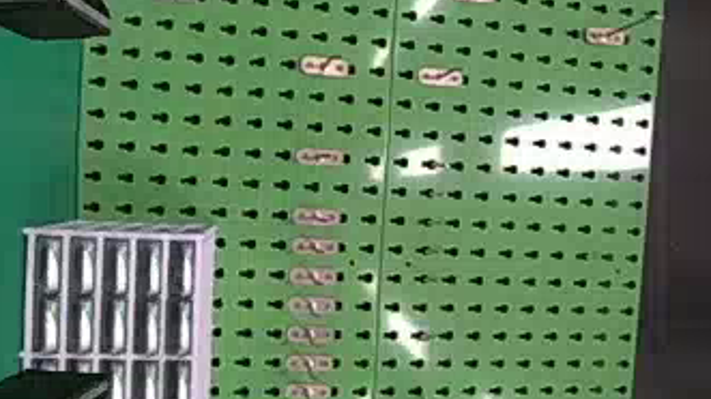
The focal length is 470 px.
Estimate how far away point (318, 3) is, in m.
0.76
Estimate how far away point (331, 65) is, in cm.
76.3
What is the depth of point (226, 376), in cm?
76.9
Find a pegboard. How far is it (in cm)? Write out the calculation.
Pixel: (469, 116)
Opposite edges: (82, 199), (645, 199)
Apparent size = 645 − 82 = 563 px
Physical size ≈ 97.7 cm
Distance from the camera = focal length × physical size ÷ apparent size = 470 × 97.7 ÷ 563 = 81.6 cm
